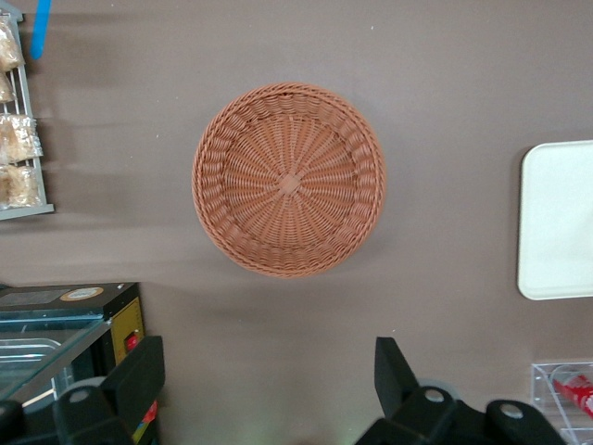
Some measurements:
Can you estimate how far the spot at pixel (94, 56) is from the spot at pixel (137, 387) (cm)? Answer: 61.7
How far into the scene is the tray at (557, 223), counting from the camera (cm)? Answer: 60.5
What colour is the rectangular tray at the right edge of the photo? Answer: White
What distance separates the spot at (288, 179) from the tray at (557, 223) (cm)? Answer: 46.1
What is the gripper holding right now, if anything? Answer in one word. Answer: Nothing
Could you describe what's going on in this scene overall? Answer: The camera looks down on a grey surface with a round woven basket near the middle and a pale rectangular tray at the right. A rack of clear-wrapped packages stands at the upper left, and a black and yellow appliance with a glass door is at the lower left. Black gripper fingers reach in from the bottom, and a clear container with a red item sits in the lower right corner.
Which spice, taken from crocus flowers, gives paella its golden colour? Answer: Saffron
